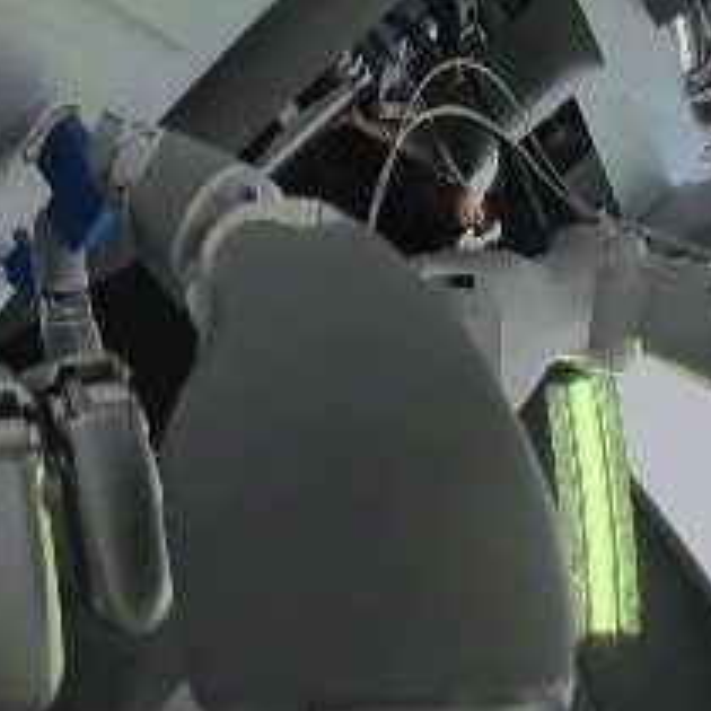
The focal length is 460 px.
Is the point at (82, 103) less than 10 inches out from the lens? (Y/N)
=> Y.
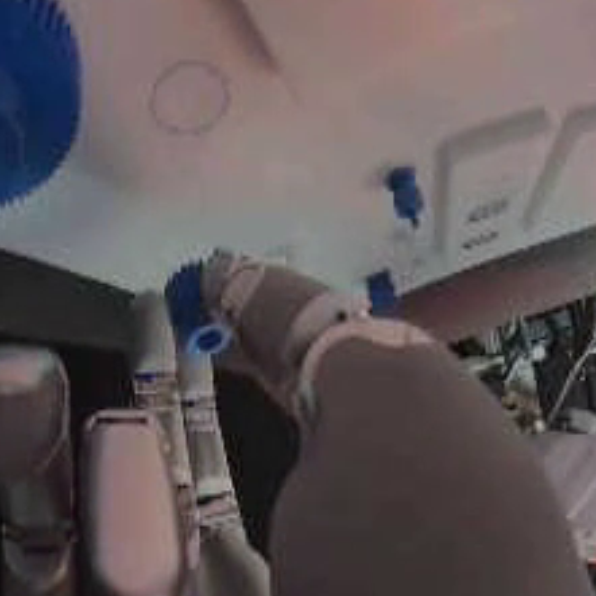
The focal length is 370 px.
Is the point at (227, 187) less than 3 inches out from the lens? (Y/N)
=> N.
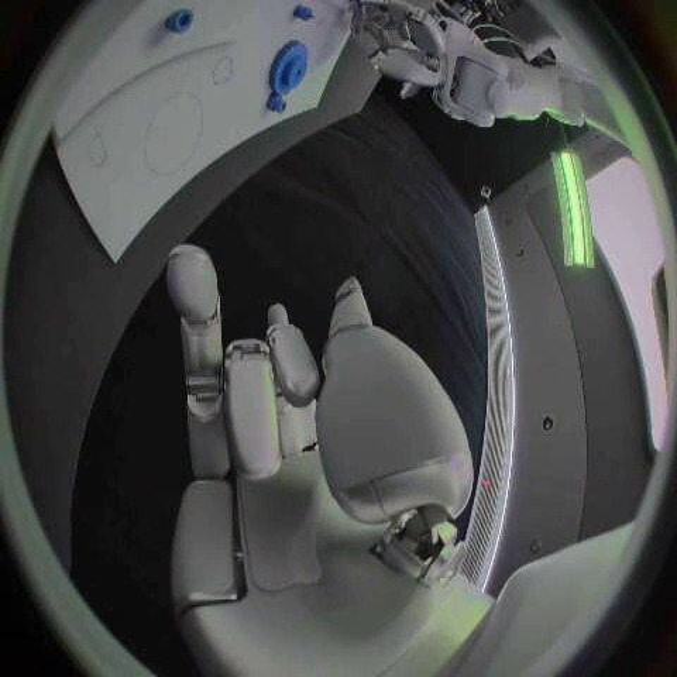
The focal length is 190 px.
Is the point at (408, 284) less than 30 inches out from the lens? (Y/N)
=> N.
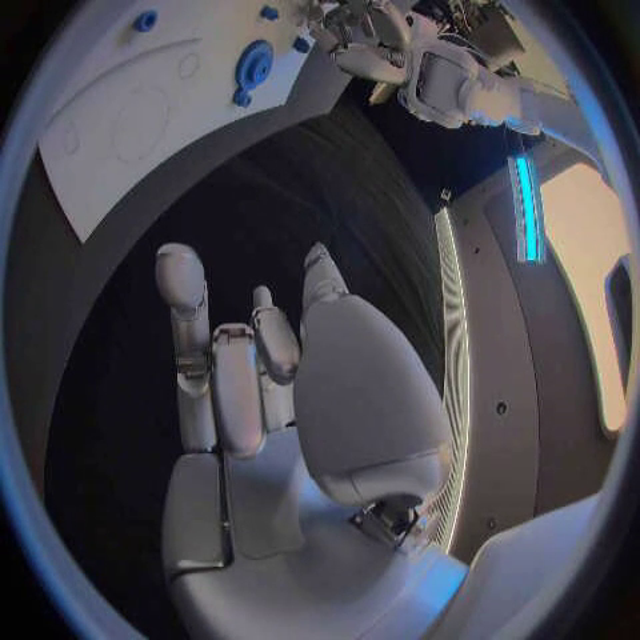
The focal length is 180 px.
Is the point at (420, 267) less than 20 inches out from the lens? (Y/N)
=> N.
